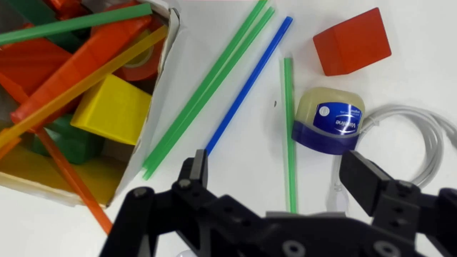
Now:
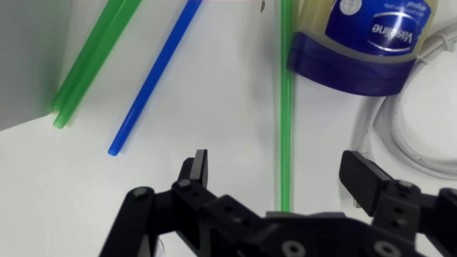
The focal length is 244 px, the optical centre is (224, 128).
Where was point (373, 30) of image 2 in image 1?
[336, 123]
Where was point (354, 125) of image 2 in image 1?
[332, 168]
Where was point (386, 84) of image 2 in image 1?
[345, 148]
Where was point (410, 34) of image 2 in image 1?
[354, 124]
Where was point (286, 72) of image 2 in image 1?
[290, 140]
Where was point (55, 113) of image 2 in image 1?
[144, 170]
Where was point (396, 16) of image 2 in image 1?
[347, 116]
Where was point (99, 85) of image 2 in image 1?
[175, 151]
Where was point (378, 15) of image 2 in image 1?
[338, 116]
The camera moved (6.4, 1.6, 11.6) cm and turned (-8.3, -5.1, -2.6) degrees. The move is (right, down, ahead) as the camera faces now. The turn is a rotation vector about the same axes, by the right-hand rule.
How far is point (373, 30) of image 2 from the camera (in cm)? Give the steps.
Same point in image 1: (336, 123)
Lens distortion: small
Corrected for the turn = (336, 123) rotated by (8.3, 5.1, 2.6) degrees = (366, 92)
Disparity in y = 92 - 30 = 62 px
Pixels from centre = 92 - 128 = -36 px
Depth = (focal length * move down - pixels from centre * move ahead) / disparity = (244 * 1.6 - (-36) * 11.6) / 62 = (390.4 - (-417.6)) / 62 = 808 / 62 = 13.0 cm
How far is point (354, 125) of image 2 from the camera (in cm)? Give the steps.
Same point in image 1: (332, 168)
Lens distortion: small
Corrected for the turn = (332, 168) rotated by (8.3, 5.1, 2.6) degrees = (356, 139)
Disparity in y = 139 - 125 = 14 px
Pixels from centre = 139 - 128 = 11 px
Depth = (focal length * move down - pixels from centre * move ahead) / disparity = (244 * 1.6 - 11 * 11.6) / 14 = (390.4 - 127.6) / 14 = 262.8 / 14 = 18.8 cm
